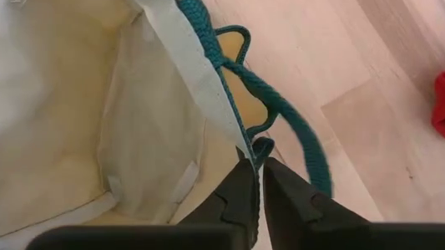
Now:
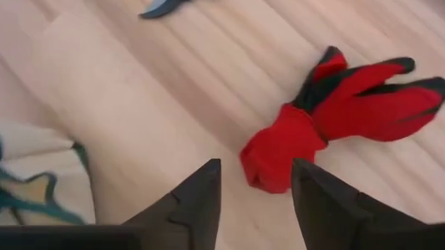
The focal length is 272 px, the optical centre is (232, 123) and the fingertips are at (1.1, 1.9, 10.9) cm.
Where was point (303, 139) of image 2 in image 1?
out of view
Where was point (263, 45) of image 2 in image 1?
out of view
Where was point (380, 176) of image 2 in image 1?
out of view
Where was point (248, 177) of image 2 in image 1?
[437, 113]
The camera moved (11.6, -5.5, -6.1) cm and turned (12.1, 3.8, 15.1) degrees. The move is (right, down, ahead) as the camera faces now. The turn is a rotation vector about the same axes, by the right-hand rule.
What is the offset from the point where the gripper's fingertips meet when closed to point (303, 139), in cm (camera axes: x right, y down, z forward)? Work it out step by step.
In image 1: out of view, so can't triangulate
Estimated depth ≈ 22.1 cm
Right of the camera = (x - centre x) * depth / focal length = (303 - 232) * 22.1 / 272 = 5.8 cm
Down from the camera = (y - centre y) * depth / focal length = (139 - 123) * 22.1 / 272 = 1.3 cm
Offset = (right, down, depth) - fingertips = (5.8, 1.3, 22.1) - (1.1, 1.9, 10.9) = (4.7, -0.6, 11.2) cm
Would the fingertips close on that exact spot? no
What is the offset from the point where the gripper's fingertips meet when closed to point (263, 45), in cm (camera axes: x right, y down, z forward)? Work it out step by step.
In image 1: out of view, so can't triangulate
Estimated depth ≈ 28.9 cm
Right of the camera = (x - centre x) * depth / focal length = (263 - 232) * 28.9 / 272 = 3.3 cm
Down from the camera = (y - centre y) * depth / focal length = (45 - 123) * 28.9 / 272 = -8.3 cm
Offset = (right, down, depth) - fingertips = (3.3, -8.3, 28.9) - (1.1, 1.9, 10.9) = (2.2, -10.2, 18.0) cm
Would the fingertips close on that exact spot? no
